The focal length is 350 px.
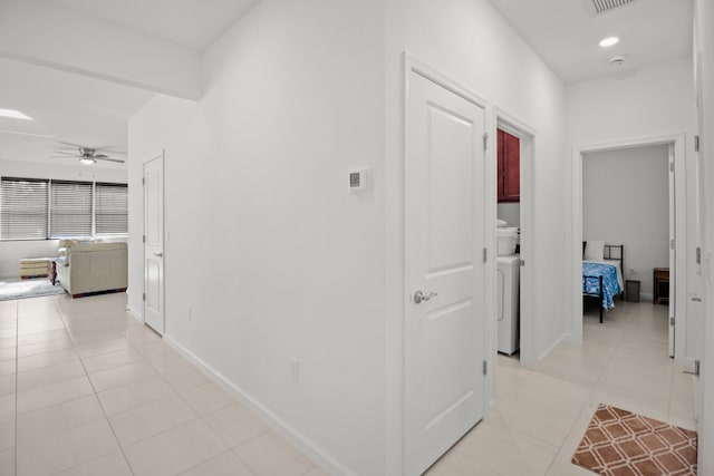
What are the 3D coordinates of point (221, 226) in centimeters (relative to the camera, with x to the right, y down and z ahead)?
(-107, -9, 277)

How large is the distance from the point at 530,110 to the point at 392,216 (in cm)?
219

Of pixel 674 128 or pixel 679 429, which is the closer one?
pixel 679 429

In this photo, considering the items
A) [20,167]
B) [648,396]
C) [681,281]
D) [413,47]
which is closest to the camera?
[413,47]

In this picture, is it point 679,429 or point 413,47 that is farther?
point 679,429

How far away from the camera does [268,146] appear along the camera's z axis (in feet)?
7.45

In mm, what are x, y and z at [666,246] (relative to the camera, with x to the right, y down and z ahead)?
(4923, 142, 5574)

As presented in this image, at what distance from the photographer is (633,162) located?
5.84 meters

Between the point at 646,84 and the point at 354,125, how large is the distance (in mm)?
3436

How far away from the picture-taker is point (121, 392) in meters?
2.72

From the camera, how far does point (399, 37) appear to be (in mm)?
1645

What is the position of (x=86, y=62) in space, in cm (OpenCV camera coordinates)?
(-194, -126, 252)

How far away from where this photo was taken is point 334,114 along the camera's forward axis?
1804 millimetres

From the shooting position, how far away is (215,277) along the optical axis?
9.39ft

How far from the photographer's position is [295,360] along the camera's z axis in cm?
209

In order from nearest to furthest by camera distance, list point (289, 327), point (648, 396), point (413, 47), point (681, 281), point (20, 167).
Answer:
point (413, 47), point (289, 327), point (648, 396), point (681, 281), point (20, 167)

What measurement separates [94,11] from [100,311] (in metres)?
4.24

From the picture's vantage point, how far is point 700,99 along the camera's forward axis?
1848 mm

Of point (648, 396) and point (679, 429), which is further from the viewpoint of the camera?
point (648, 396)

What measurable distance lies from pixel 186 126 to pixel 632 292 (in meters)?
6.85

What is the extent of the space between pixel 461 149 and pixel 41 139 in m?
7.64

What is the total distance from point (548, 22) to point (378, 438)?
121 inches

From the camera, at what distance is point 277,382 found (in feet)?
7.33
